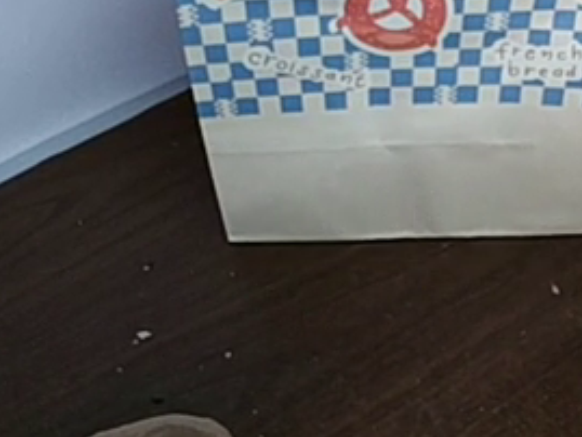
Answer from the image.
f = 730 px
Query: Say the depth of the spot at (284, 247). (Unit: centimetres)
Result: 46.2
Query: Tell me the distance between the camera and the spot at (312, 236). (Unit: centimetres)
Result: 45.9
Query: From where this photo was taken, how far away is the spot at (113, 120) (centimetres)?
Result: 55.1
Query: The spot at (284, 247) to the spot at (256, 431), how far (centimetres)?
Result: 12.3
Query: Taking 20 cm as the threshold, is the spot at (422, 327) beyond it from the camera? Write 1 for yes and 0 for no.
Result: 1
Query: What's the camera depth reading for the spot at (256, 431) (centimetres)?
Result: 39.1
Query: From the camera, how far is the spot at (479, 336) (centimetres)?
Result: 41.0
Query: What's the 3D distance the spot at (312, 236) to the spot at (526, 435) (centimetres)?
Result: 17.9
